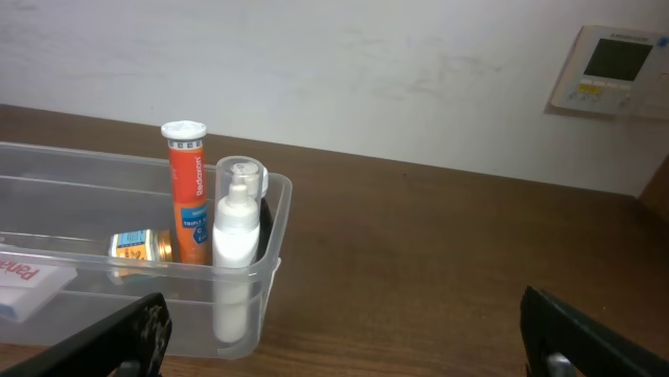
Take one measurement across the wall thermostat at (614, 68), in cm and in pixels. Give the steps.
True size ≈ 12.9 cm
Edges: (609, 113), (619, 29)
Size in pixels = sqrt((619 - 609)^2 + (113 - 29)^2) = 85 px
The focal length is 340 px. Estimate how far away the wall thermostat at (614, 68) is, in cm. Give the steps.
Distance from the camera = focal length * true size / size in pixels = 340 * 12.9 / 85 = 51.6 cm
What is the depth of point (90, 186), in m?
0.317
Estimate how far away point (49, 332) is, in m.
0.241
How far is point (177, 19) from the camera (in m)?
0.535
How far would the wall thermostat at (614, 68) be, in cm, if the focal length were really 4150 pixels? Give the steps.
Distance from the camera = focal length * true size / size in pixels = 4150 * 12.9 / 85 = 629.8 cm
